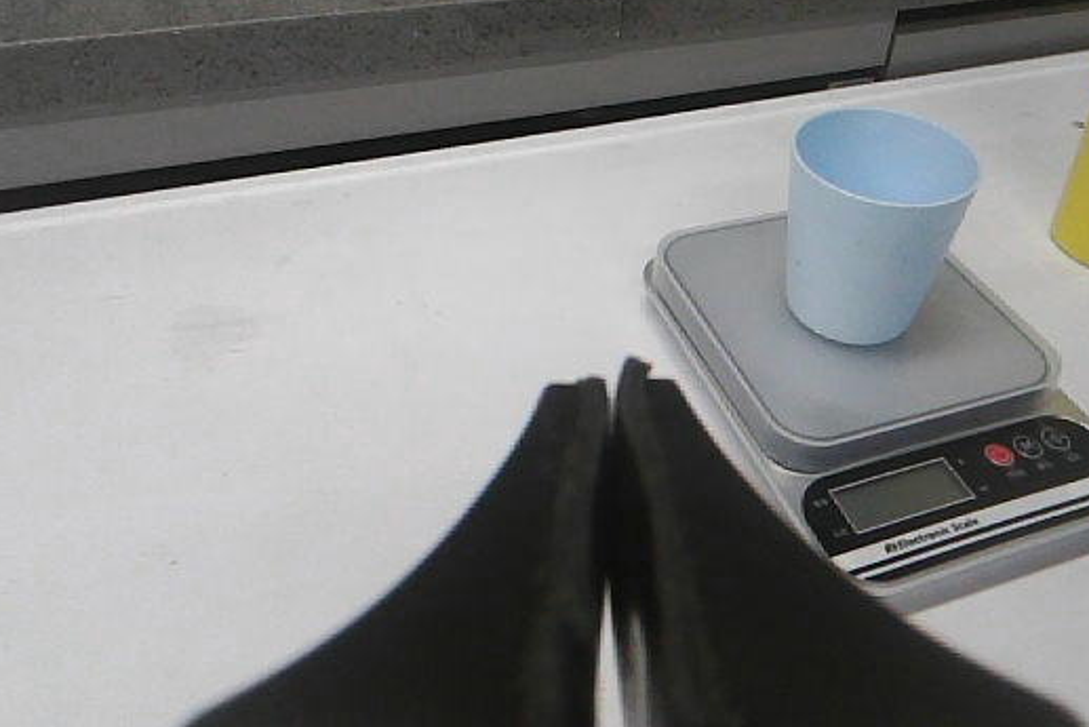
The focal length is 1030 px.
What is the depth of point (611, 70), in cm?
65.4
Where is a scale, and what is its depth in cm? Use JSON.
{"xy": [932, 458], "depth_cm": 41.8}
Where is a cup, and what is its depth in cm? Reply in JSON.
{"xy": [881, 178], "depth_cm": 45.9}
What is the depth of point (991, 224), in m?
0.60
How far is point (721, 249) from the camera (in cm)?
50.1
